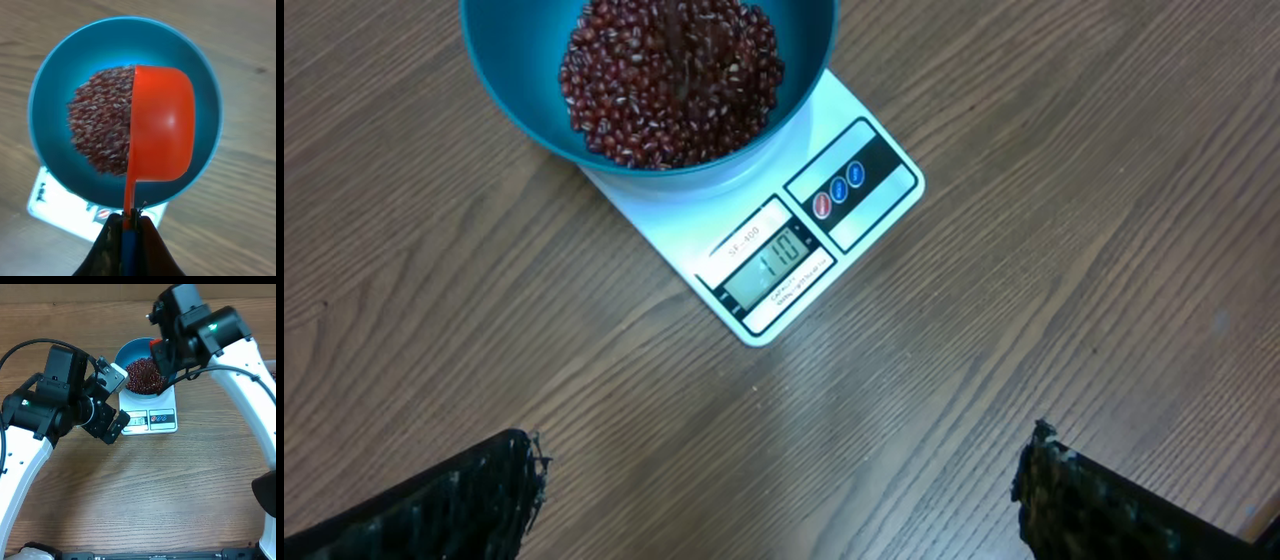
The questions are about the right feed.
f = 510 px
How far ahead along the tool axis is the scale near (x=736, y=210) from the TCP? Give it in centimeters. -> That'd be 21.4cm.
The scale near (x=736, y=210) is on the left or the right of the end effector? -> Left!
